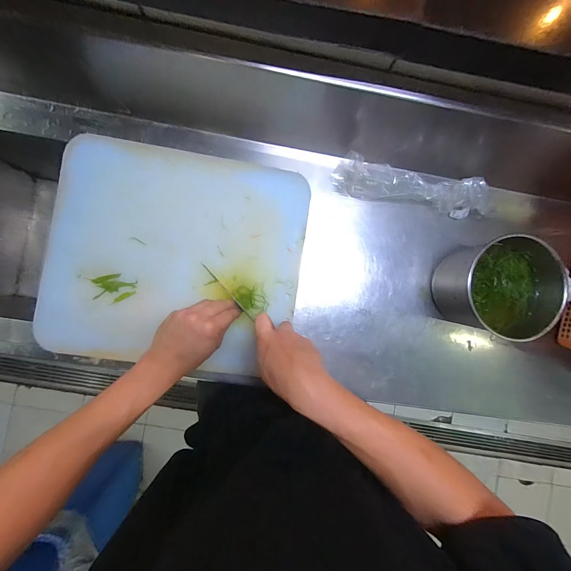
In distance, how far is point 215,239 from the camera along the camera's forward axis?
0.432 metres

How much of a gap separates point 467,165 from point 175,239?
1.688 feet

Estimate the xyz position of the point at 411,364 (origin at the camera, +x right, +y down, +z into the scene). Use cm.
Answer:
(23.3, 14.6, 49.7)

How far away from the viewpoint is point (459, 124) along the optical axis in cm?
43.5

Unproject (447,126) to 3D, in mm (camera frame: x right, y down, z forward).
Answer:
(268, -264, 442)

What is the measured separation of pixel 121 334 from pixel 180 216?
212 millimetres

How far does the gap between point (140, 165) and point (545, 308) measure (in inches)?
26.31

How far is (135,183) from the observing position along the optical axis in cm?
41.8

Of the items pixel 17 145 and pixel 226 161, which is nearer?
pixel 226 161

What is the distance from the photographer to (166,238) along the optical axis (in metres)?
0.426

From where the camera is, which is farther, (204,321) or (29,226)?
(29,226)

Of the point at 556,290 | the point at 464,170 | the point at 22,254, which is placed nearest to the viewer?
the point at 556,290

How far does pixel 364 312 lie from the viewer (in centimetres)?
48.4

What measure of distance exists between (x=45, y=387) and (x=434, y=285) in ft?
5.922

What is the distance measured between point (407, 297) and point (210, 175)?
15.83 inches

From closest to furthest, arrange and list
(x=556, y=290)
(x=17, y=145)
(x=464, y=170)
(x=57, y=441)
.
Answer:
(x=57, y=441) → (x=556, y=290) → (x=464, y=170) → (x=17, y=145)

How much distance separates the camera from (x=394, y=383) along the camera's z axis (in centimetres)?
49.2

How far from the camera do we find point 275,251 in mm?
437

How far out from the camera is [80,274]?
1.355ft

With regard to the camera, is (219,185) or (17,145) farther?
(17,145)

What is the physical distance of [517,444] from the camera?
51.65 inches

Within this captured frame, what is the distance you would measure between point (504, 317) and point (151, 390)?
21.12 inches

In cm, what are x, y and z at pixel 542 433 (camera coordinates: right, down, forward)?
(124.0, 71.4, 129.0)
